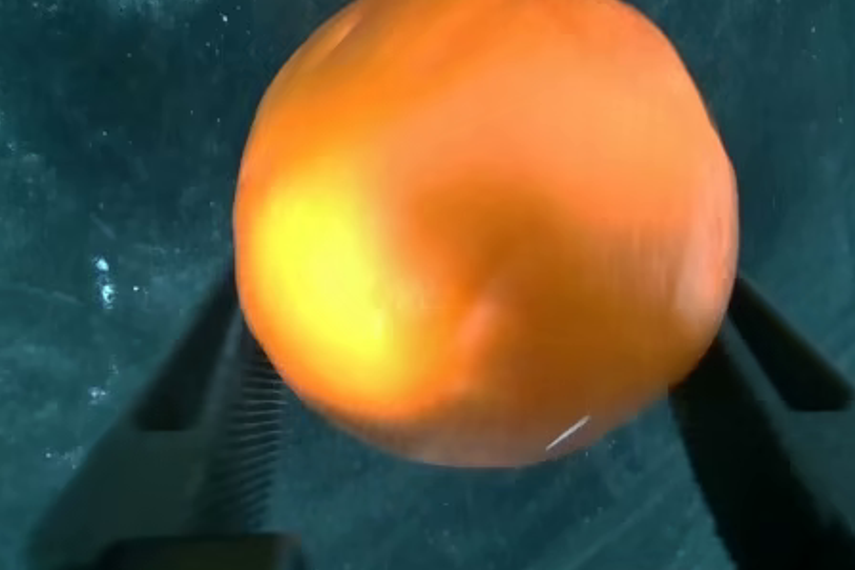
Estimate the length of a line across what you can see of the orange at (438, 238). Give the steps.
True size ≈ 5.7 cm
Endpoints: (258, 339), (698, 94)
Size in pixels = √((698 − 258)² + (339 − 94)²) = 504 px
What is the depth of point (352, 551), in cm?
17.1
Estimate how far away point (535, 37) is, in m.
0.062
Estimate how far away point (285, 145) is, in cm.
6.4
